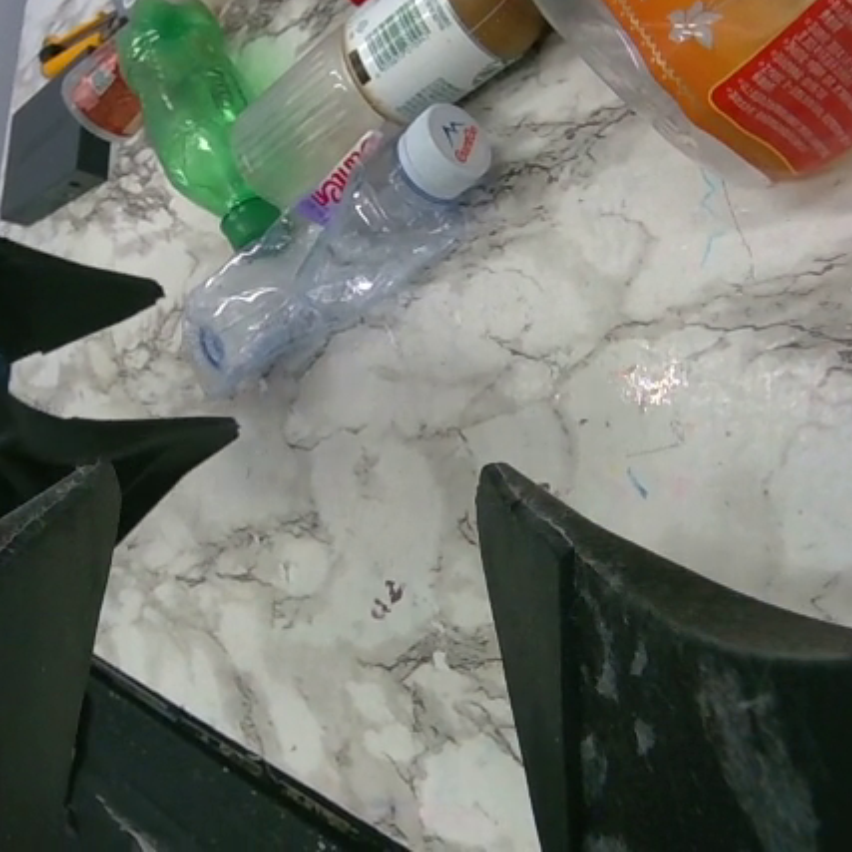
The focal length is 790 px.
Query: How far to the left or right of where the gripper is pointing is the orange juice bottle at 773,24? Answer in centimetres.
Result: right 10.3
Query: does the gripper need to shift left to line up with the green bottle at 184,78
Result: Yes.
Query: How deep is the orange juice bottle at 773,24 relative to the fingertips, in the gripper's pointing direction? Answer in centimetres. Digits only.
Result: 8.4
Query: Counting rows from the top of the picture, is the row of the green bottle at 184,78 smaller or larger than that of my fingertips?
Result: Smaller.
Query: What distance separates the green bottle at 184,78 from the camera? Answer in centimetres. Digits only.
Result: 40.0
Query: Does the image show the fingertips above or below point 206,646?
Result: Above.
